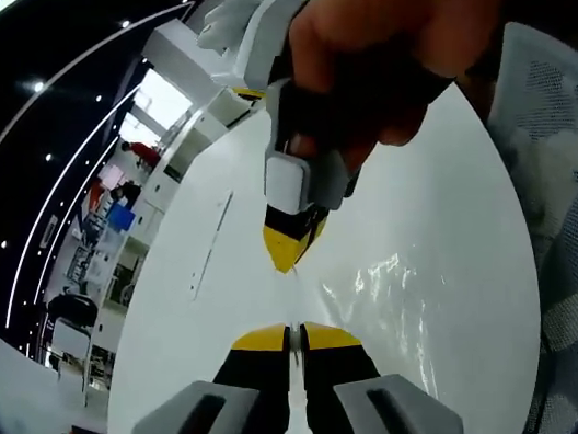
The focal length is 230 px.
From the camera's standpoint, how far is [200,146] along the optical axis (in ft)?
9.523

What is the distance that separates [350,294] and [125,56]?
5178mm

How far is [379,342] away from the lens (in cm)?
20.1

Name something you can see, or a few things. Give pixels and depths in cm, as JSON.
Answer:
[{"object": "white worktop", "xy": [196, 326], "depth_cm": 40.9}]

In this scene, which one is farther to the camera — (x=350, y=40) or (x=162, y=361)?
(x=162, y=361)

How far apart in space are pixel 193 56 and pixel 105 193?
4.015 metres

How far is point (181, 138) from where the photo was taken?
2.706 metres

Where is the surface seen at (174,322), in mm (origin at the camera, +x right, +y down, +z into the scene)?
(-278, 257, 467)

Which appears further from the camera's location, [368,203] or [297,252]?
[368,203]

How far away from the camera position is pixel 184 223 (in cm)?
74.9

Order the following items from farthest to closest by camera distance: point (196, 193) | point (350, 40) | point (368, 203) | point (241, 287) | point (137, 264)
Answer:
point (137, 264), point (196, 193), point (241, 287), point (368, 203), point (350, 40)

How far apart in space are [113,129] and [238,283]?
6.909 m

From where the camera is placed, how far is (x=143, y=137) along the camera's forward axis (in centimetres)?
515.7

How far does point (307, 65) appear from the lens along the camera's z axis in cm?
8.3

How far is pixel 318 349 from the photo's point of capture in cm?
8.1

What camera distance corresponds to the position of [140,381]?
44.0 cm

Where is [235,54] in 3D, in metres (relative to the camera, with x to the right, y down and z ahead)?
(-0.029, -0.087, 0.099)

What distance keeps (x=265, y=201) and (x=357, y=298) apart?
0.292m
